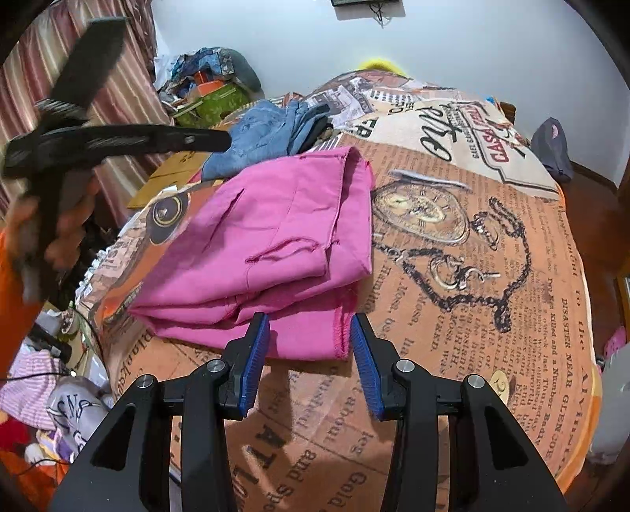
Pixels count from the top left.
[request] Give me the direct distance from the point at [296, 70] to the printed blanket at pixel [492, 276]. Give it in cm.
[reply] It's about 179.1cm.
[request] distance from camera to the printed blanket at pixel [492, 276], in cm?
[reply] Depth: 18.8cm.
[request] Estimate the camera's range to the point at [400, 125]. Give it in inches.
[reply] Looks like 14.4in.
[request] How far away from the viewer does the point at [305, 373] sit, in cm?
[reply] The point at [305, 373] sits about 12.5cm away.
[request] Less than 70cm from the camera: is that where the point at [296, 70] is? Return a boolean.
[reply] false
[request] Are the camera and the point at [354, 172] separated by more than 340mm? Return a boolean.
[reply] false
